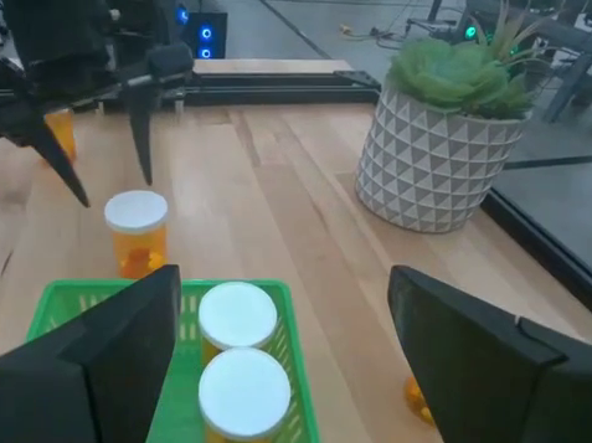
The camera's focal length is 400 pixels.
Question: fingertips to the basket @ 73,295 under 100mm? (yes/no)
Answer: No.

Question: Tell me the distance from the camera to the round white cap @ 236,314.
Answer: 229mm.

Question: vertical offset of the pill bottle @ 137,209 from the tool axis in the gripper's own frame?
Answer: Down 38mm.

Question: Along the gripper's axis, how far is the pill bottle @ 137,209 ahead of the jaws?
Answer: 181mm.

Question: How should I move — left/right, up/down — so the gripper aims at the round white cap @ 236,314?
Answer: Left 18mm, down 73mm.

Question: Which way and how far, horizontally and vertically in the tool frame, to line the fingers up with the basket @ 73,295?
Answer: Left 120mm, down 75mm.

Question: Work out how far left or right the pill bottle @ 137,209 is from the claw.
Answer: Left 92mm.

